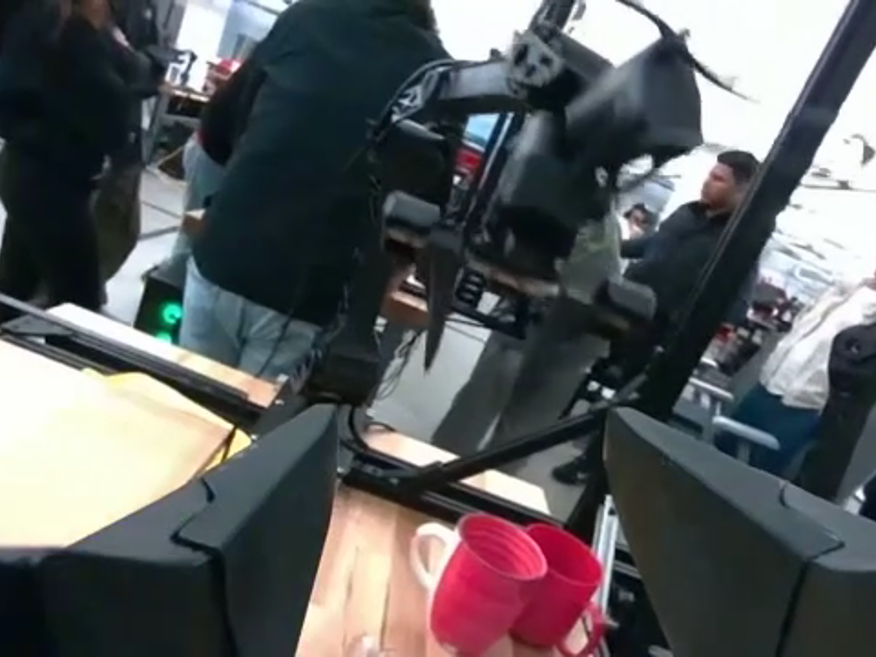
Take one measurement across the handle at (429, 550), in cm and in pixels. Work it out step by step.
Physical size: about 5.8 cm
Edges: (416, 577), (442, 527)
Size in the image = sqrt((442 - 416)^2 + (577 - 527)^2) = 56 px
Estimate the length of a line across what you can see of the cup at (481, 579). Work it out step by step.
Physical size: about 10.8 cm
Edges: (431, 596), (544, 560)
Size in the image = sqrt((544 - 431)^2 + (596 - 560)^2) = 119 px
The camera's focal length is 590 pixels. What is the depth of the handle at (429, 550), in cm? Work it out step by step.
Depth = focal length * physical size / size in the image = 590 * 5.8 / 56 = 61.1 cm
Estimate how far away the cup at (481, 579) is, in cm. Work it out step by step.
Depth = focal length * physical size / size in the image = 590 * 10.8 / 119 = 53.5 cm
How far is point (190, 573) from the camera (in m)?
0.052
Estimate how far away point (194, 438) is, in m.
0.421
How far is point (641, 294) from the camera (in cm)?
39.2
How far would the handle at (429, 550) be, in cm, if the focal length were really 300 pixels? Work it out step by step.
Depth = focal length * physical size / size in the image = 300 * 5.8 / 56 = 31.1 cm
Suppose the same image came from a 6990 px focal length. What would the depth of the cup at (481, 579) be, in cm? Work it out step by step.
Depth = focal length * physical size / size in the image = 6990 * 10.8 / 119 = 634.4 cm
